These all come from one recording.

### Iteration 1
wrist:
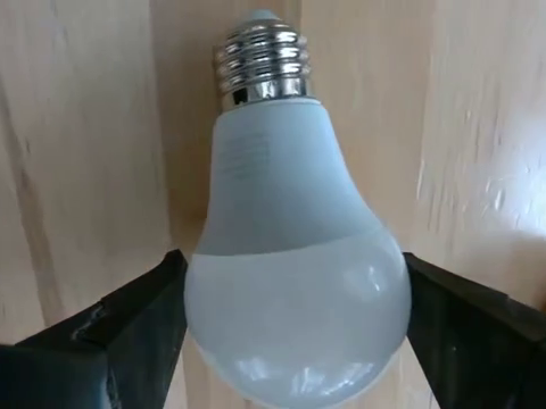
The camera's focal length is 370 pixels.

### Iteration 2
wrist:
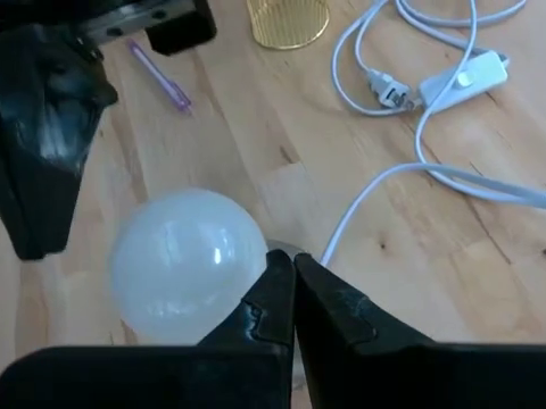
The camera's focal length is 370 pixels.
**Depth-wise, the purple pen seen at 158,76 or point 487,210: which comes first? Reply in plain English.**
Point 487,210 is nearer.

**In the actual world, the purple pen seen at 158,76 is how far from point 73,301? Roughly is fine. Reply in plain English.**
I'd say 22 centimeters.

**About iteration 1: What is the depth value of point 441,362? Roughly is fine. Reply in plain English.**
Approximately 8 centimeters.


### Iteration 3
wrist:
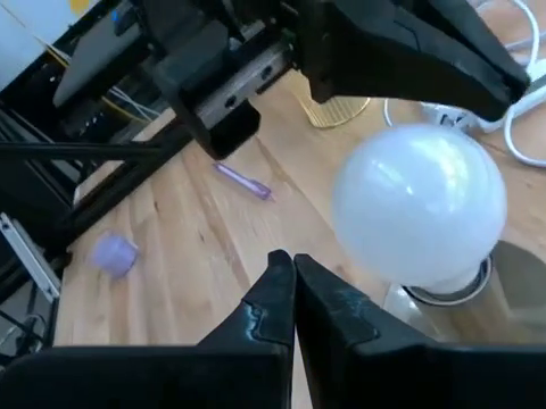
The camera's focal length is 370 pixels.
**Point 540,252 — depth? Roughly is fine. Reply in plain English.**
Point 540,252 sits about 22 centimeters away.

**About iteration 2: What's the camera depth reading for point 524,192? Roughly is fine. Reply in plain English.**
The camera is 26 centimeters from point 524,192.


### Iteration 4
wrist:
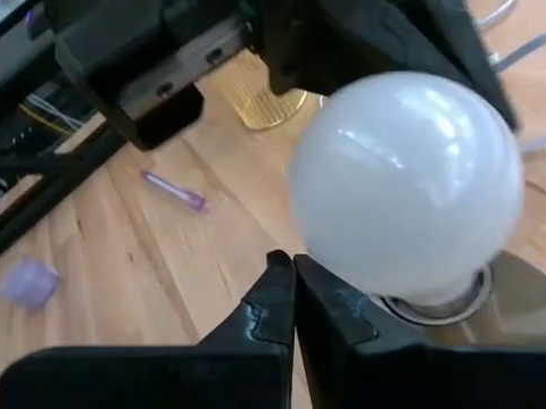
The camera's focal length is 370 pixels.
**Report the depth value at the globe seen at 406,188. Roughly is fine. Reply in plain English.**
Somewhere near 9 centimeters.

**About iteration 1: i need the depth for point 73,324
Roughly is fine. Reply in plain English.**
Its depth is about 6 centimeters.

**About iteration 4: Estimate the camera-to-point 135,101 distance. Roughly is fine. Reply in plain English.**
Estimated at 11 centimeters.

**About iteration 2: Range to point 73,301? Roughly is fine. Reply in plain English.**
I'd estimate 28 centimeters.

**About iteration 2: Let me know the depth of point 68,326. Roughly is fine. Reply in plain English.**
Roughly 27 centimeters from the viewpoint.

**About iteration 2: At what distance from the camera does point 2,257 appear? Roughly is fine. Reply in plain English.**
I'd say 31 centimeters.

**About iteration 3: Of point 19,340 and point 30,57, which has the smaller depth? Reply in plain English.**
Pretty sure it's point 19,340.

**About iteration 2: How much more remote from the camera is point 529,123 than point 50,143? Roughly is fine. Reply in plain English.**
Point 529,123 is 14 centimeters farther back.

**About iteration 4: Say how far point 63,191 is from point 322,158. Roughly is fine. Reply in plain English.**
About 52 centimeters.

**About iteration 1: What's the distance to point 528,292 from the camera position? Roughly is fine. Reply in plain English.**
Estimated at 16 centimeters.

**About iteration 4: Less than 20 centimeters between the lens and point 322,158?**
Yes.

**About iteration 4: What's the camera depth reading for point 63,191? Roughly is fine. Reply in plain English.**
The depth is 51 centimeters.

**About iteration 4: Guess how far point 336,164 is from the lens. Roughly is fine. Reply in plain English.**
Looks like 9 centimeters.

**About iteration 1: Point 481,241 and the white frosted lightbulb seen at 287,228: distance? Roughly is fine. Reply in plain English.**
11 centimeters or so.

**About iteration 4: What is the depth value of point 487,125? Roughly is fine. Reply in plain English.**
9 centimeters from the camera.

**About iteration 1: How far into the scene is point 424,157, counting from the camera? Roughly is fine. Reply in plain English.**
Around 13 centimeters.

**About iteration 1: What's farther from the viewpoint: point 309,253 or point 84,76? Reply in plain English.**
Looks like point 84,76.

